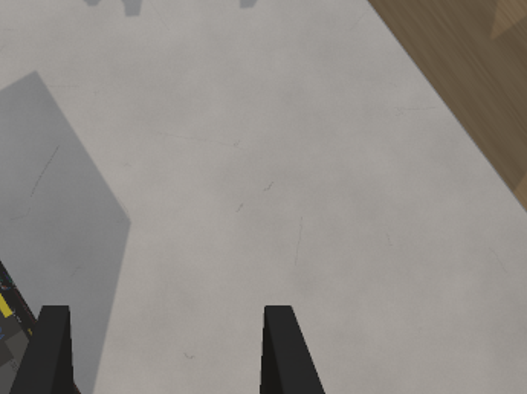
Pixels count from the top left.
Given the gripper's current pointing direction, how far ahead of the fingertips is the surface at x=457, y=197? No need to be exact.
0.19 meters in the pointing direction.
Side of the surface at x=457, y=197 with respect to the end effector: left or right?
Right, judging by the image.
